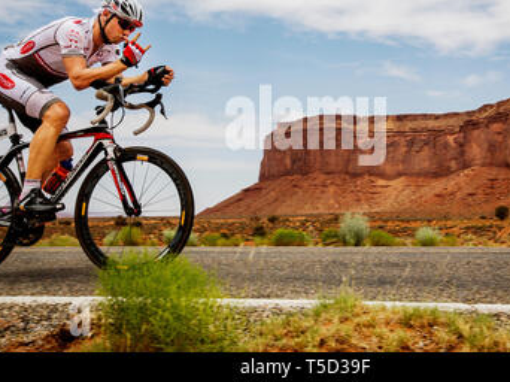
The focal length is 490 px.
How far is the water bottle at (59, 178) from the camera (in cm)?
448.0
